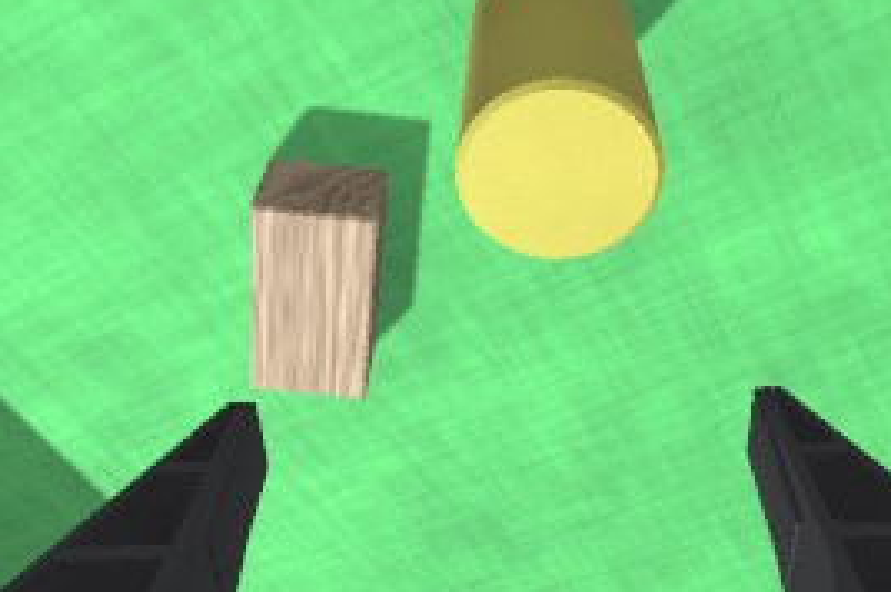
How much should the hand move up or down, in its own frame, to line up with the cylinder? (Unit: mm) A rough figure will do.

26 up

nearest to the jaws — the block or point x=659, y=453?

block

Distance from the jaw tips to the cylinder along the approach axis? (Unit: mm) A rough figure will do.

49

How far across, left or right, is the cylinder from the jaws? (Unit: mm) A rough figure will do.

9 right

